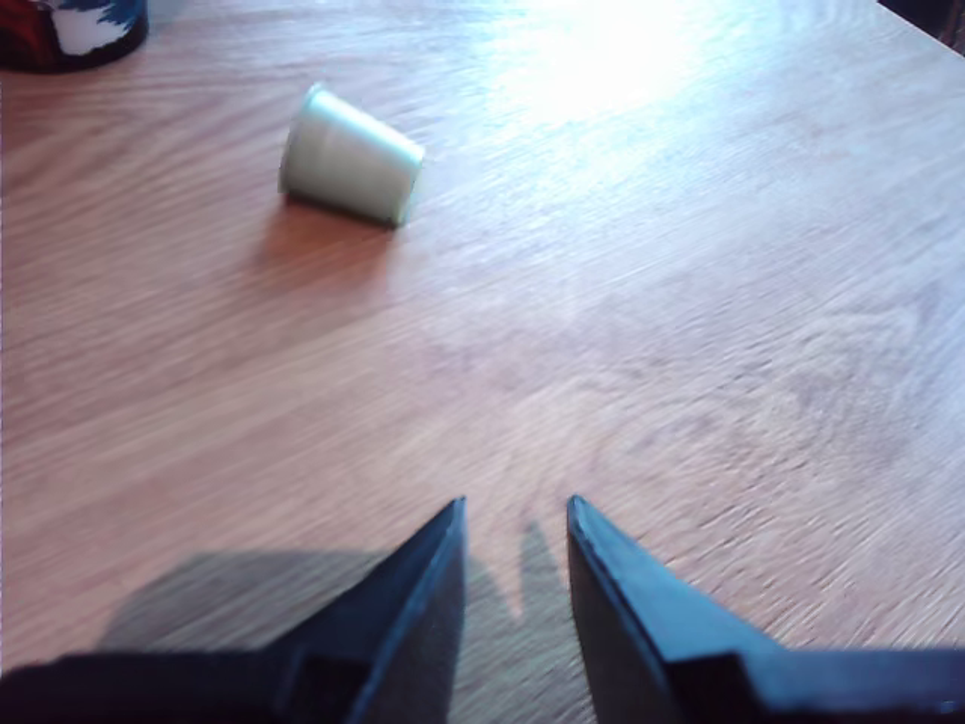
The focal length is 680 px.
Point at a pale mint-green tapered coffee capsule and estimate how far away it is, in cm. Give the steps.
Pixel: (347, 162)
Edge pixels: (290, 135), (417, 174)
Size in pixels = √((417 - 290)² + (174 - 135)²) = 133 px
Physical size ≈ 3.9 cm
Distance from the camera = focal length · physical size / size in pixels = 680 · 3.9 / 133 = 19.9 cm
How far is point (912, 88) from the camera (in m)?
0.386
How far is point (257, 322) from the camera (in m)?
0.188
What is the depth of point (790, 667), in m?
0.055
